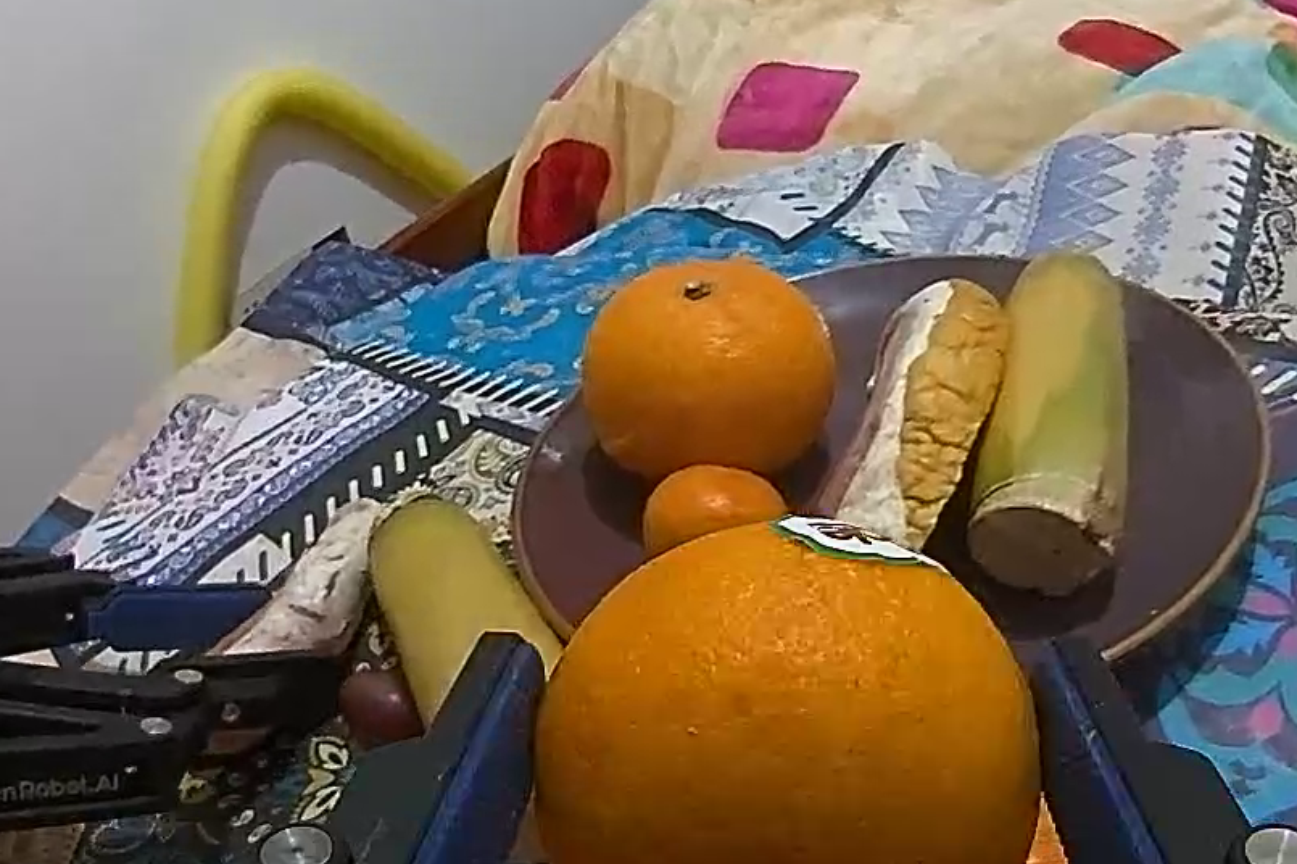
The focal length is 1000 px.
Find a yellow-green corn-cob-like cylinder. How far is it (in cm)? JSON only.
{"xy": [1052, 456], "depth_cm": 20.0}
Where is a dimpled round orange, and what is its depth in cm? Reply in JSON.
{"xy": [785, 732], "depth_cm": 9.6}
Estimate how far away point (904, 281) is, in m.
0.332
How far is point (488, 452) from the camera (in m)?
0.319
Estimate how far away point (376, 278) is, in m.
0.692
